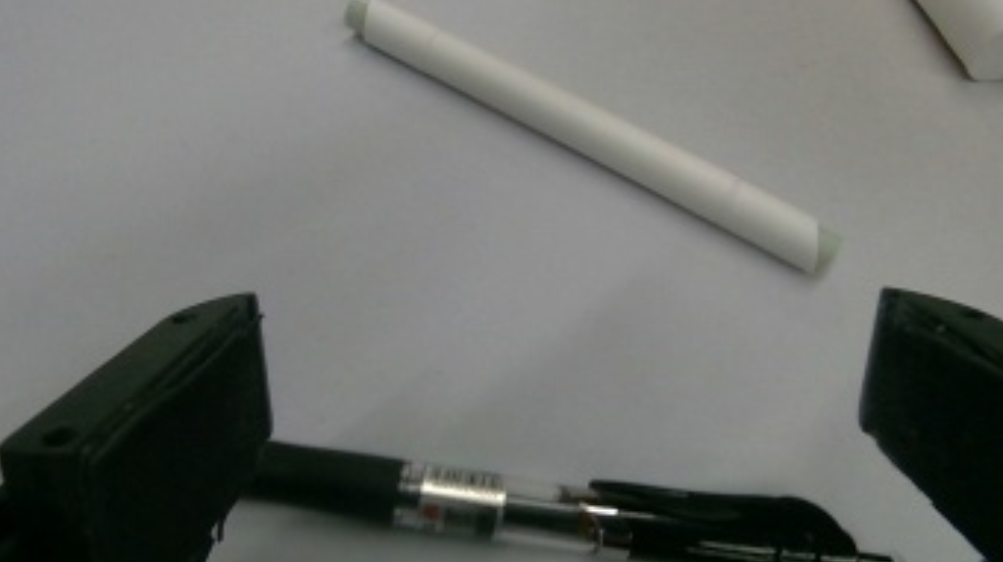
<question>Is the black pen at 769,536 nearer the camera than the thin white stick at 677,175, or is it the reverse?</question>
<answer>The black pen.</answer>
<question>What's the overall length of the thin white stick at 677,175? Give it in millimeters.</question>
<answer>Approx. 143 millimeters.</answer>
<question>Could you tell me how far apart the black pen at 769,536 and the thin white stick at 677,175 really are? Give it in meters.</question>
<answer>Approx. 0.086 meters.</answer>
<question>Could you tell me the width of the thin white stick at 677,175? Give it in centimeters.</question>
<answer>Approx. 1.2 centimeters.</answer>
